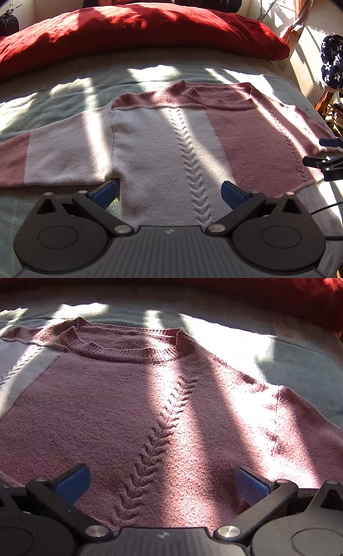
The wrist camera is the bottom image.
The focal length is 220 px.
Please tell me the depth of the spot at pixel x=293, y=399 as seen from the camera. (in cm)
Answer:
About 26.1 cm.
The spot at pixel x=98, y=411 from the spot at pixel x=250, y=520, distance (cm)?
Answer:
About 19.5 cm.
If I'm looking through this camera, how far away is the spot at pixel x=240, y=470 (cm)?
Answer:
About 12.7 cm.
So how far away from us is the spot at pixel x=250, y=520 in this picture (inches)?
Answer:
About 2.5 in.
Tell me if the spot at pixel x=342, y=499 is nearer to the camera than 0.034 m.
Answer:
Nope.
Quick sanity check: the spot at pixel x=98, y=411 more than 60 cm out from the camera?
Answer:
Nope.
